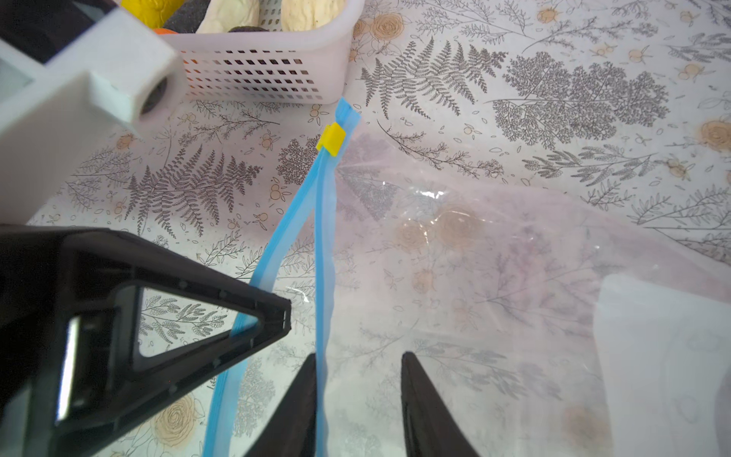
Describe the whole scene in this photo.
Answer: A gripper with black fingers reaches over a surface covered with a pale, plant-patterned print. A clear plastic bag with a blue zip edge and a yellow slider lies in front of it. Behind the bag is a white basket with several items inside.
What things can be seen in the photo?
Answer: Clear zip bag, white basket with items, patterned cover, black gripper fingers
How far away from the viewer does the point @ [652, 336] sit? I need it in centimeters. A rough figure will do.
Answer: 19
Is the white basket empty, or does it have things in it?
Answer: The white basket has several things in it.
